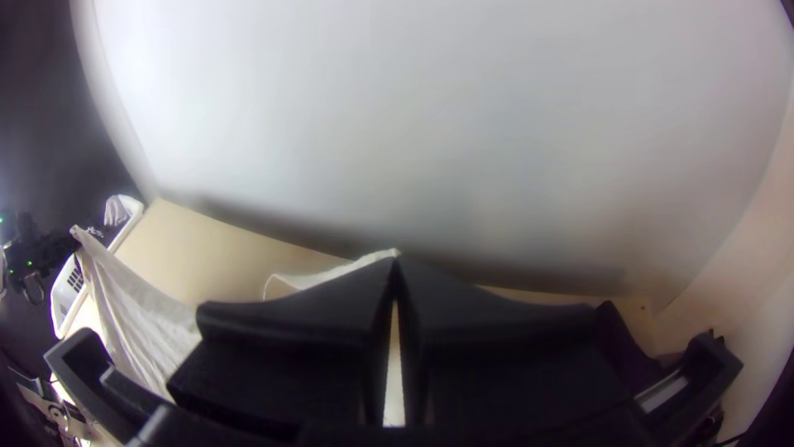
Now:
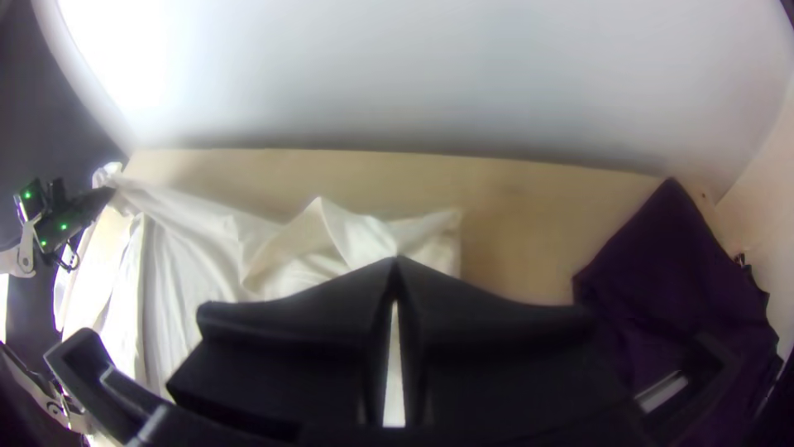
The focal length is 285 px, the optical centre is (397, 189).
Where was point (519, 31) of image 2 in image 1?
[508, 187]
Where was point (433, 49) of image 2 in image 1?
[440, 192]
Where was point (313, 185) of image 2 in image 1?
hidden
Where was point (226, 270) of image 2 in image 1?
hidden
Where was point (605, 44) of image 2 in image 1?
[575, 196]
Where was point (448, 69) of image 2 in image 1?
[449, 207]
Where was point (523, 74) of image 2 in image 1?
[506, 215]
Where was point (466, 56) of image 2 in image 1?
[465, 200]
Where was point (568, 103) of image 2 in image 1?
[540, 235]
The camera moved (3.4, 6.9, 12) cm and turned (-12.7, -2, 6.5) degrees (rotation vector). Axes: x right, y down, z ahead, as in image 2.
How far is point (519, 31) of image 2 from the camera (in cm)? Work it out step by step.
Same point in image 1: (508, 187)
Lens distortion: too large to triangulate
Depth ≈ 26.8 cm
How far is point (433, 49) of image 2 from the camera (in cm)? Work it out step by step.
Same point in image 1: (440, 192)
Lens distortion: too large to triangulate
Depth ≈ 31.7 cm
